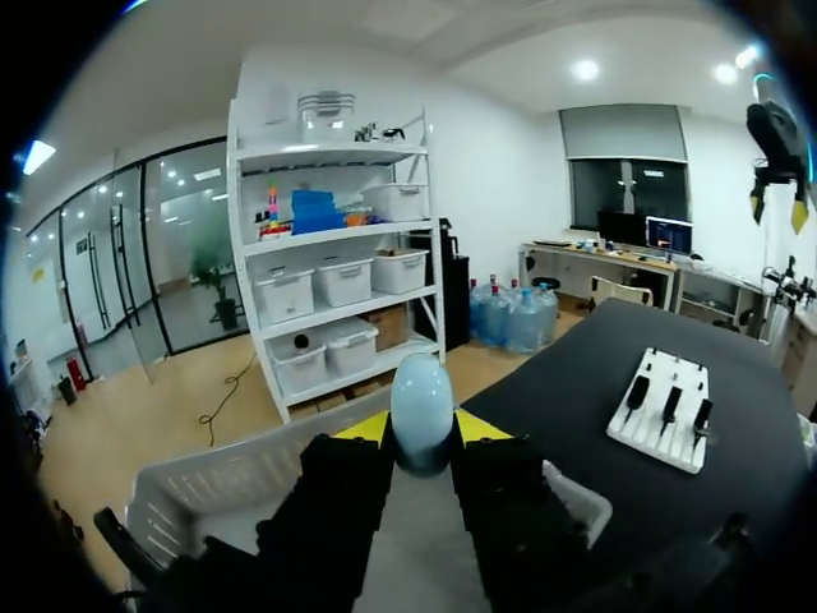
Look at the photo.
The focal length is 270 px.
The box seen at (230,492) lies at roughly 17 cm from the camera.
